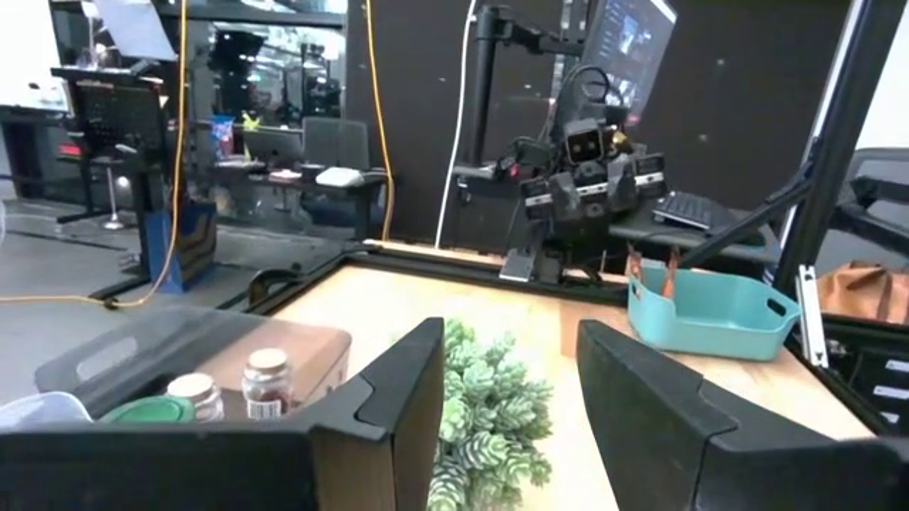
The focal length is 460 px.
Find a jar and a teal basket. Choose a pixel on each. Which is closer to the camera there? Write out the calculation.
Jar: at (266, 374), depth ≈ 38.7 cm
Teal basket: at (730, 304), depth ≈ 71.1 cm
Depths: 38.7 < 71.1
Closer: jar
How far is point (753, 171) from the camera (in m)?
2.792
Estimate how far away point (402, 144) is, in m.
2.839
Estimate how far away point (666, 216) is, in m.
1.085
